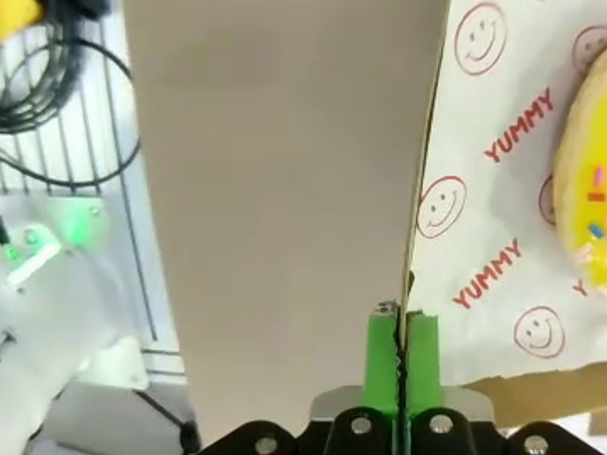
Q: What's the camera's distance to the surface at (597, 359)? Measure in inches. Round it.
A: 7 in.
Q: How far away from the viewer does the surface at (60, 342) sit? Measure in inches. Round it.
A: 21 in.
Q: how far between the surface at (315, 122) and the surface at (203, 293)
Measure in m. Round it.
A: 0.15 m.
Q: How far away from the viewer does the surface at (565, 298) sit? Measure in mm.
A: 161 mm.
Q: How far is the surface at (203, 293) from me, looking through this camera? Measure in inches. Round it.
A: 17 in.
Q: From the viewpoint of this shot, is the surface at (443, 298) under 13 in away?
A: Yes.
